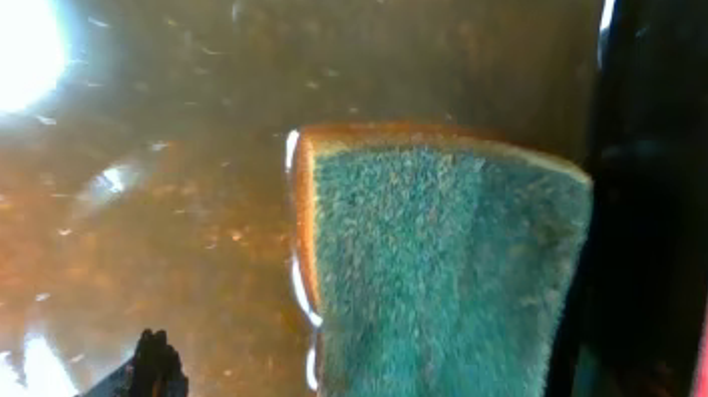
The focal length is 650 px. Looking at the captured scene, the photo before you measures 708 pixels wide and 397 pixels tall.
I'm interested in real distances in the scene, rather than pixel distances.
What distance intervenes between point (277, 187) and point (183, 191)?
0.02m

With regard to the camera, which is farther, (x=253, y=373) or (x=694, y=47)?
(x=253, y=373)

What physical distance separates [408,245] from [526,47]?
5.5cm

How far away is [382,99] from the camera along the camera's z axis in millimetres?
137

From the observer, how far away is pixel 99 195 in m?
0.14

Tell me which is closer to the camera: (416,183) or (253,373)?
(416,183)

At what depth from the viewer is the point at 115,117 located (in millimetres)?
132

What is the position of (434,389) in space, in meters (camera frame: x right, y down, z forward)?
(0.015, 0.035, 0.122)

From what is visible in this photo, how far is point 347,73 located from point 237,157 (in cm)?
2.9

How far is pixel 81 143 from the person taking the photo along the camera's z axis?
0.13 m

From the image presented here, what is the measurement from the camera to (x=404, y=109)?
0.14 metres

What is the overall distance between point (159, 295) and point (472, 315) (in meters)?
0.07

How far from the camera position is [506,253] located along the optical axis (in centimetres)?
11.6

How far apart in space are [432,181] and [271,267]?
47mm

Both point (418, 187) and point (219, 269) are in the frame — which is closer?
point (418, 187)

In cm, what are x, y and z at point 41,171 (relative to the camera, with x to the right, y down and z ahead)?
(-6.3, -0.6, 13.3)

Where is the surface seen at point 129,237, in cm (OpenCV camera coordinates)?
(-4.7, 0.8, 13.8)

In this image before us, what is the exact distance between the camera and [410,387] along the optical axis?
12.1 centimetres

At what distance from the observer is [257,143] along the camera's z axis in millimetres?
137

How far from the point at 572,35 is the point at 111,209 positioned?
10.5 cm

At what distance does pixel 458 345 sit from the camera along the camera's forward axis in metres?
0.12
